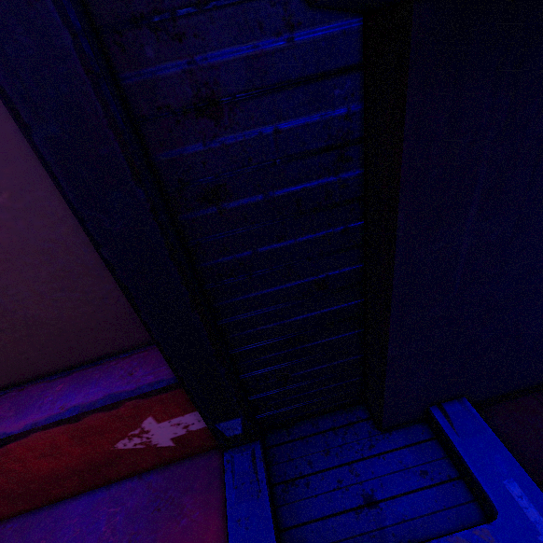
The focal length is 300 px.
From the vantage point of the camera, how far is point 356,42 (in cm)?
151

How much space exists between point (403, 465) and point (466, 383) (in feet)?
3.21

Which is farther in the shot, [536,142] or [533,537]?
[533,537]

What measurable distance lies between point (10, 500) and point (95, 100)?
157 inches

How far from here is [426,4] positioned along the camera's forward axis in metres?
1.17

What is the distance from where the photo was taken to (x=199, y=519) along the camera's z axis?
9.22 ft

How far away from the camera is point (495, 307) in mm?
2297

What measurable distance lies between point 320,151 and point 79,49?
1193 mm

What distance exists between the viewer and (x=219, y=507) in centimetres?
286

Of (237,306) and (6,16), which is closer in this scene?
(6,16)

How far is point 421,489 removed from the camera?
2654 mm

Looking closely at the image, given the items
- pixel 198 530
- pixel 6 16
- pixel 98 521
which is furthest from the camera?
pixel 98 521

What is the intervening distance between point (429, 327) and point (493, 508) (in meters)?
1.50

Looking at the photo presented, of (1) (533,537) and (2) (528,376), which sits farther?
(2) (528,376)

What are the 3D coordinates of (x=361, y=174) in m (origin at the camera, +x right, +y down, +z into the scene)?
(0.56, -0.60, 1.88)

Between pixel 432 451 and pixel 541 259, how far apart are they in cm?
201

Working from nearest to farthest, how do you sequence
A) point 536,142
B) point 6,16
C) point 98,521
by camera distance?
point 6,16 → point 536,142 → point 98,521

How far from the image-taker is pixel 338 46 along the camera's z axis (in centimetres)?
150

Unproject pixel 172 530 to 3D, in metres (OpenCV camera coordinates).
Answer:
(-0.95, 2.48, 2.77)

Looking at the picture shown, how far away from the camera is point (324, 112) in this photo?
5.40ft

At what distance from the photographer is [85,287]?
8.31ft

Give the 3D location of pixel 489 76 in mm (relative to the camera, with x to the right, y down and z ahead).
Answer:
(965, -863, 1366)

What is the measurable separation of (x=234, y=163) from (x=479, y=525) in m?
3.13
